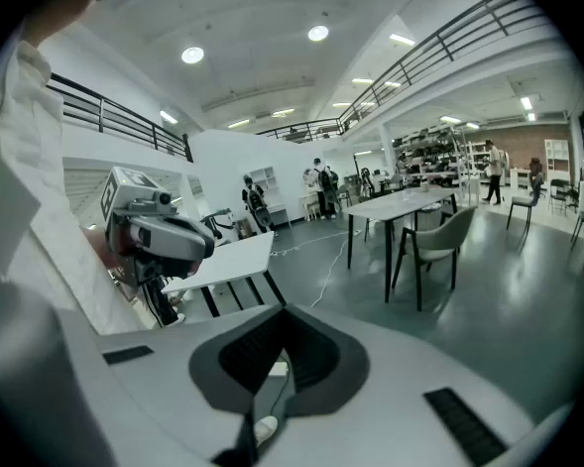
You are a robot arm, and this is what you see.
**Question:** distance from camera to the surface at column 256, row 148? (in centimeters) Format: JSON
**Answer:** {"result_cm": 419.6}

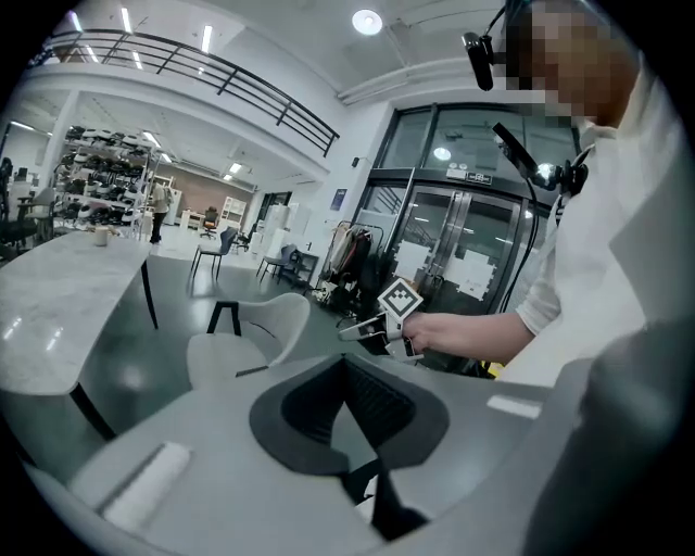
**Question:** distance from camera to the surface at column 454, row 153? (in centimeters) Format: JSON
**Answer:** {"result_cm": 236.3}

